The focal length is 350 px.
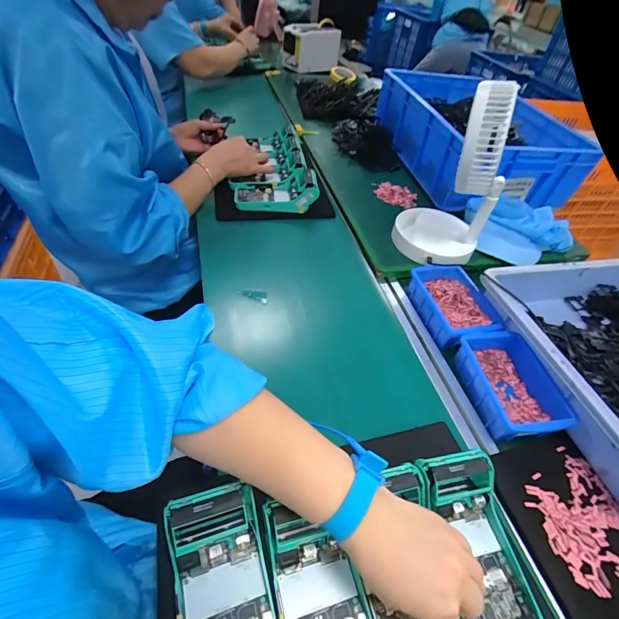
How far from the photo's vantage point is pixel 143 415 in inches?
10.15

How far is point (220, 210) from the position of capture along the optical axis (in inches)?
27.47

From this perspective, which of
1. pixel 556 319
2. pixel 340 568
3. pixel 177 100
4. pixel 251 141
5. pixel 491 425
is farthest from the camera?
pixel 177 100

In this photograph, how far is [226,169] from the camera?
71.9 centimetres

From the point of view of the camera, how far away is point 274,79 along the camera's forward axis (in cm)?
117.6

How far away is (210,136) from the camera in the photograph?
816 millimetres

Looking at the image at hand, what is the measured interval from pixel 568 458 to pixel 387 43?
2.424 metres

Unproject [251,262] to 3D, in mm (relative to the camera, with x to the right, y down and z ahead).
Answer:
(-130, -104, 791)

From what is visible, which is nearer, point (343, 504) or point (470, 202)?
point (343, 504)

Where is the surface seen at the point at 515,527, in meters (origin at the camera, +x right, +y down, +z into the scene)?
(0.218, 0.232, 0.374)

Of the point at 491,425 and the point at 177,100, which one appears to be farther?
the point at 177,100

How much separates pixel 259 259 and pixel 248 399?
20.89 inches

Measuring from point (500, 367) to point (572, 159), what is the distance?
0.478m

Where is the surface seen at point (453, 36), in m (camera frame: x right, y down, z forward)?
(0.706, -1.336, 1.727)

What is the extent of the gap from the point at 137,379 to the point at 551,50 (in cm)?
175.7

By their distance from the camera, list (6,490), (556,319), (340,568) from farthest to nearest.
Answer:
(556,319)
(340,568)
(6,490)

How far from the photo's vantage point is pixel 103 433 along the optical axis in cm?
22.1

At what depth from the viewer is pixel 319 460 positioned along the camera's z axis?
28.6 centimetres

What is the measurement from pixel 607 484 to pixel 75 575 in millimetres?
531

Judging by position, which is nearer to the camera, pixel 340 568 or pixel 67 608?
pixel 67 608

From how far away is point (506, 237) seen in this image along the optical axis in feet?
2.263

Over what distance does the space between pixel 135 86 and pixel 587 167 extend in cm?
84.3

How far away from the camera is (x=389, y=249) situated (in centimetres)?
67.3
